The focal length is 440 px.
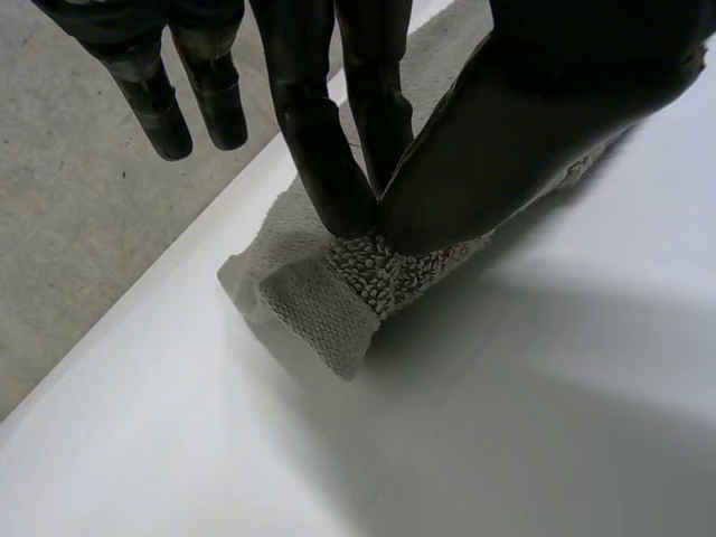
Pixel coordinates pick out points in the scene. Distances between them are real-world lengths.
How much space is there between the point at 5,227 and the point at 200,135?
250 mm

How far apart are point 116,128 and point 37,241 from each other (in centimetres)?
16.4

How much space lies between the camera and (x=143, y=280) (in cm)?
55.0

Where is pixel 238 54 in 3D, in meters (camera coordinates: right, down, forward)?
(-0.168, -0.304, 0.608)

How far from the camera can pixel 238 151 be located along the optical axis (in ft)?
2.04

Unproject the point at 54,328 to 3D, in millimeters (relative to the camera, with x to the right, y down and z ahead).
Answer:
(-368, 68, 525)

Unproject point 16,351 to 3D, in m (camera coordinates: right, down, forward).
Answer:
(-0.401, 0.093, 0.508)

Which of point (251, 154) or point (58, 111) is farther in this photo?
point (251, 154)

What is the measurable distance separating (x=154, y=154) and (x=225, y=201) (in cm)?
11.0

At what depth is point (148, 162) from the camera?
561 mm

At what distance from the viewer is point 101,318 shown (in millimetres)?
549

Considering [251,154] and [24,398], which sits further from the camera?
[251,154]

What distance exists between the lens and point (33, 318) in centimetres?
51.4

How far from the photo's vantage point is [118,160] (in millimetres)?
543

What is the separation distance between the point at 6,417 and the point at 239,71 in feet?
1.72

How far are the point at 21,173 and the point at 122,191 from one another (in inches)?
4.02

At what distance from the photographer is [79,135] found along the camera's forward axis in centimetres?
51.9

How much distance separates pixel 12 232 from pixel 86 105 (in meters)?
0.17

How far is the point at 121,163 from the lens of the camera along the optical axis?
545mm

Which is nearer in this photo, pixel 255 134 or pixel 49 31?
pixel 49 31

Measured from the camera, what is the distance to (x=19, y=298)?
1.654 ft
